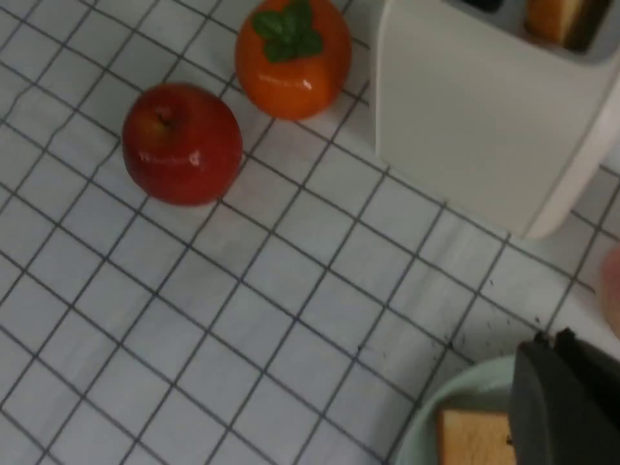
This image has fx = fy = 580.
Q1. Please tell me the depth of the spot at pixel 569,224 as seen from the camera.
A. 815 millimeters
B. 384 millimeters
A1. B

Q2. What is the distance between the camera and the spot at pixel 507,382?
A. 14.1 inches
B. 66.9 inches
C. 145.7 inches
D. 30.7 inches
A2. A

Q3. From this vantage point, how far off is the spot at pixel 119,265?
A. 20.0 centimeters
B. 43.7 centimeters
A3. B

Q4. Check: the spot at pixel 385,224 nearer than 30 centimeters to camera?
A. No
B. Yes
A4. A

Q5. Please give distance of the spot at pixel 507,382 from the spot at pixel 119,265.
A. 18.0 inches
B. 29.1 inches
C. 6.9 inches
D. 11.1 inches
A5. D

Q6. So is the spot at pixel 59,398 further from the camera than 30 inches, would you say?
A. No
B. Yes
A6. A

